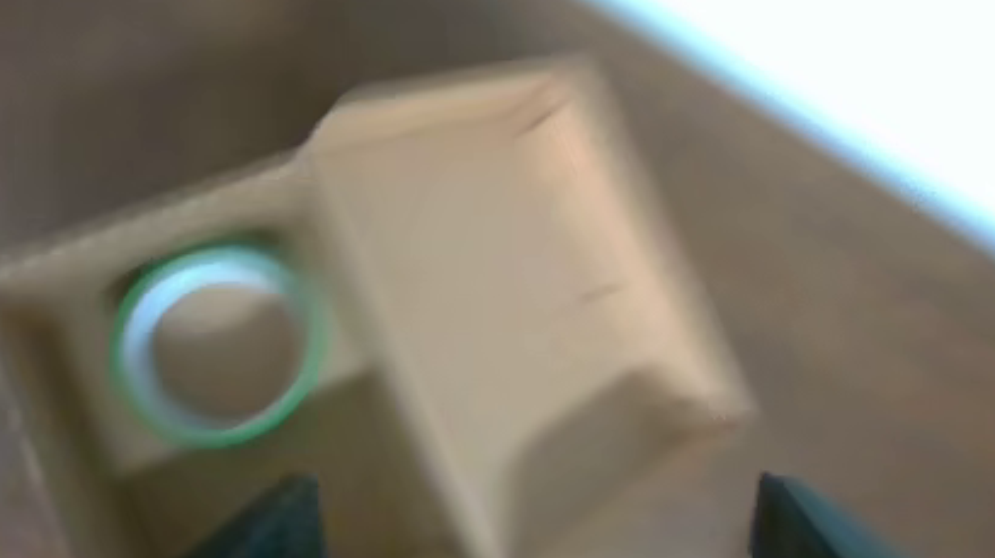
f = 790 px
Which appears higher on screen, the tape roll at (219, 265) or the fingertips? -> the tape roll at (219, 265)
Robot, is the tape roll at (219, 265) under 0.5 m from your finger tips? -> yes
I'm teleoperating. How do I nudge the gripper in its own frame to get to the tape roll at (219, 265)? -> left: 0.167 m, down: 0.114 m, forward: 0.281 m
